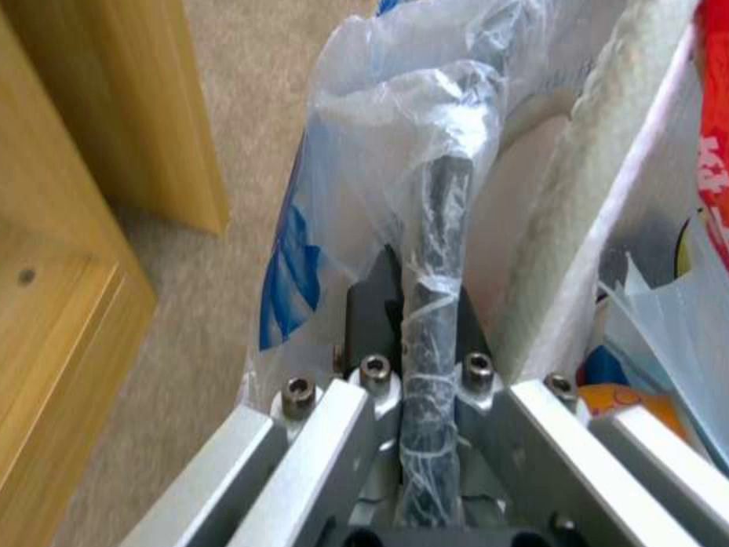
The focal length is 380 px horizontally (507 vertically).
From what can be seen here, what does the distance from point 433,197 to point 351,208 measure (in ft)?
0.109

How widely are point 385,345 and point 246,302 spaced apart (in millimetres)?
395

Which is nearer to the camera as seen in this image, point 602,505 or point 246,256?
point 602,505

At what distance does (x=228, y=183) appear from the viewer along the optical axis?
1.765 feet

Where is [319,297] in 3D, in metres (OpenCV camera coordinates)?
(-0.016, 0.006, 0.136)

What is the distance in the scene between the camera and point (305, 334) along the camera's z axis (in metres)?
0.143

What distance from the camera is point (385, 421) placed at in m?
0.093

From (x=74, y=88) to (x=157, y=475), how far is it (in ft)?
1.001

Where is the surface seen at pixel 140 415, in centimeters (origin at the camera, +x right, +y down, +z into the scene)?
(-23.8, 11.3, 40.8)

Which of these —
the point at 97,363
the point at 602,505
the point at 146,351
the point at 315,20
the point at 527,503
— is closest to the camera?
the point at 602,505

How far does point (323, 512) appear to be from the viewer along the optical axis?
0.070 m

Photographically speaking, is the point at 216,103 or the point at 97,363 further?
the point at 216,103

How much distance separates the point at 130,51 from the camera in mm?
341

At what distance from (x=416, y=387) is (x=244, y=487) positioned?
0.041 m

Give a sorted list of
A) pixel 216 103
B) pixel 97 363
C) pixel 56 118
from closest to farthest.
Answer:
pixel 56 118 → pixel 97 363 → pixel 216 103

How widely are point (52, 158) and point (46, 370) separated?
0.452ft

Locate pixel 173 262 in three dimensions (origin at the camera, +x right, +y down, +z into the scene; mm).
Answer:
(-239, -11, 482)

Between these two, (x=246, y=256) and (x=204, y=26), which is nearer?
(x=246, y=256)

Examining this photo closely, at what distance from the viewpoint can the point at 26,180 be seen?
0.323m

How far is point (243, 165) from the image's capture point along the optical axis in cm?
55.3

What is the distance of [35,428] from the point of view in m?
0.313

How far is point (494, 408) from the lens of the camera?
3.61 inches

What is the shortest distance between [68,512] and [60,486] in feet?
0.087
